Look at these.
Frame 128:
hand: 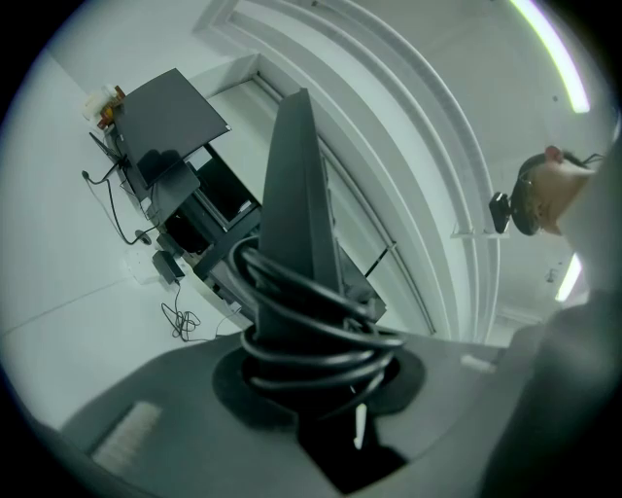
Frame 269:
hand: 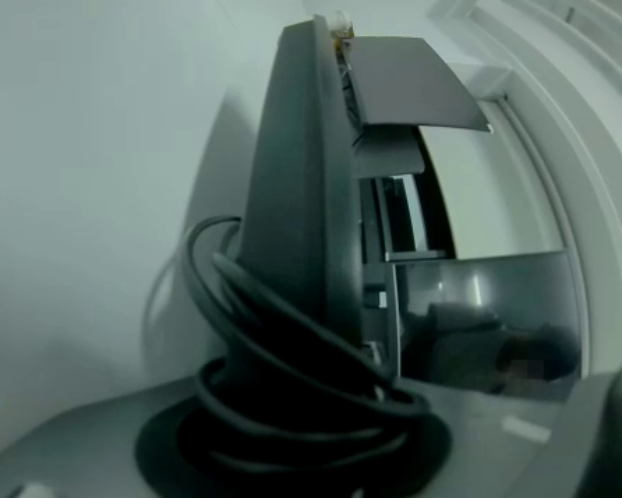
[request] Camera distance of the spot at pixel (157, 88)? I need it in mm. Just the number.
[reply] 64
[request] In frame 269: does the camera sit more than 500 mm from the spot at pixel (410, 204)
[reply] Yes.
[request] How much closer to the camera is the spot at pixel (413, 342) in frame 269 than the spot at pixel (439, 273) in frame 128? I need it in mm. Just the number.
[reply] 951
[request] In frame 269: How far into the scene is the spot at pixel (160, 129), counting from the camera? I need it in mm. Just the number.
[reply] 67
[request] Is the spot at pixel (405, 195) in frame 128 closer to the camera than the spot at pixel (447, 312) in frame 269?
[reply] No.
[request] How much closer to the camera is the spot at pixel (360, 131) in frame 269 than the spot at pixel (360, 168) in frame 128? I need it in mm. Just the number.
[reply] 312
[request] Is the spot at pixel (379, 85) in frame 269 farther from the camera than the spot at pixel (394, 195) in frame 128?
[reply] No.
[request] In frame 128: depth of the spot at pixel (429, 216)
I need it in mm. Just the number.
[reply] 989
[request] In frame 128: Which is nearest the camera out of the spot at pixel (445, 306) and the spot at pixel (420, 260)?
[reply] spot at pixel (420, 260)
